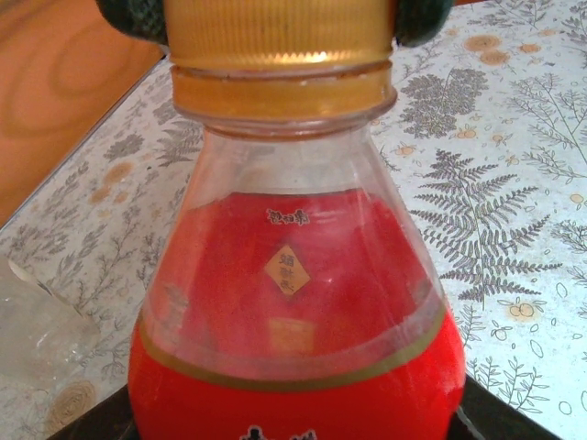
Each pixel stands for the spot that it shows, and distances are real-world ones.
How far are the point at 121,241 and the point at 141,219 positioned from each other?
0.031 metres

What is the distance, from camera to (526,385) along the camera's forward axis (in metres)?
0.198

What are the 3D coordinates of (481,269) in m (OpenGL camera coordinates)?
(0.130, -0.035, -0.248)

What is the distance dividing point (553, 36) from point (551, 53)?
0.131 feet

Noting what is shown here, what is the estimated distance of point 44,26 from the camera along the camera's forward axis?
0.538 metres

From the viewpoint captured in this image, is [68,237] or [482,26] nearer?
[68,237]

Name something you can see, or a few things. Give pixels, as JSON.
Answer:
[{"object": "red bottle", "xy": [293, 302]}]

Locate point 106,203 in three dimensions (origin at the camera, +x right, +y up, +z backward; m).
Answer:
(-0.223, 0.018, -0.425)

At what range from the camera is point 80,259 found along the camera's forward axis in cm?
37.1

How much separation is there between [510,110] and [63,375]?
46.2 centimetres

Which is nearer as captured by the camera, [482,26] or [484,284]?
[484,284]

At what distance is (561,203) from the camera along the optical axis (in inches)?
10.44

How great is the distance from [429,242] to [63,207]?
431mm

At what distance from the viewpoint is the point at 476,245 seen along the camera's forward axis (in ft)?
0.859

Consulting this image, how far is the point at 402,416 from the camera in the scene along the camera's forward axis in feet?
0.134

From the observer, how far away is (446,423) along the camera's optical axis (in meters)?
0.044

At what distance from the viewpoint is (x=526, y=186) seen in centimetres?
28.4
